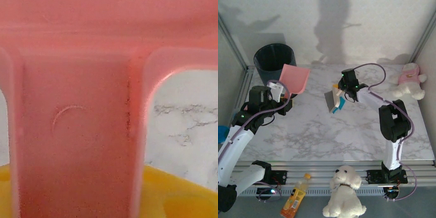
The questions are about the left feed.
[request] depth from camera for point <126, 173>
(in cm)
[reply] 6.4 centimeters
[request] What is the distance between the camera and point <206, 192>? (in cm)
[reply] 7.3 centimeters
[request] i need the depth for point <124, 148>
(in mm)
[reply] 63 millimeters
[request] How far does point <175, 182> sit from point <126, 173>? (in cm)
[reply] 1.9 centimeters
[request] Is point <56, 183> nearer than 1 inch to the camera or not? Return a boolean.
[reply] false
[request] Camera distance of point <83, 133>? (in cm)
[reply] 6.1 centimeters
